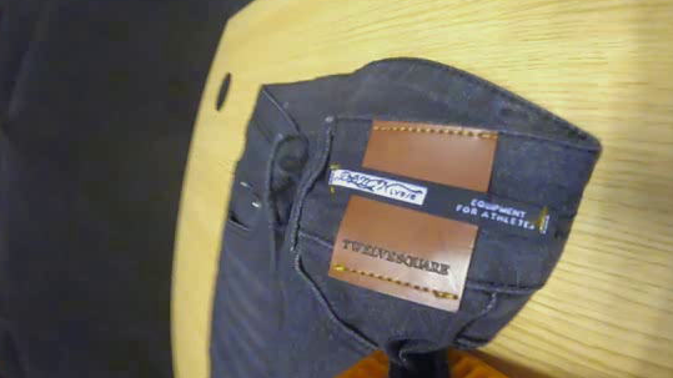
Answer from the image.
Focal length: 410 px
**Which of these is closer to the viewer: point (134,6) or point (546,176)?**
point (546,176)

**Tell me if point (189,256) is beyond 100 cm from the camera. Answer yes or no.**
no

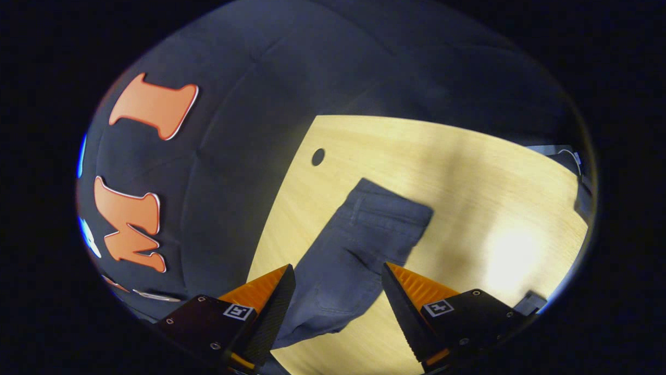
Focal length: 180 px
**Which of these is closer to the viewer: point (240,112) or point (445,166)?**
point (445,166)

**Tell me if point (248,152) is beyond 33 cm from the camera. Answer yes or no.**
yes

